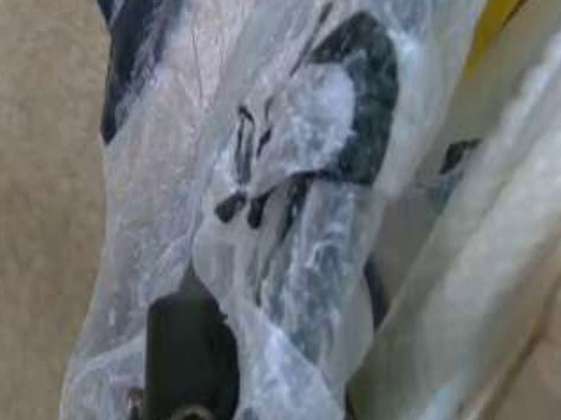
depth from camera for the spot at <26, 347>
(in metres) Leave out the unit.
0.331

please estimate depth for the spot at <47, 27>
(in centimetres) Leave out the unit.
40.2

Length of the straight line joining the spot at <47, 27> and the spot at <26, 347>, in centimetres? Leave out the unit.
17.7

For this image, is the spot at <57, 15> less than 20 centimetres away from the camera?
no

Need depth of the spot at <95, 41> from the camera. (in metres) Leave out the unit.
0.411

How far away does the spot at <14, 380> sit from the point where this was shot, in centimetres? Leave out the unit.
32.2

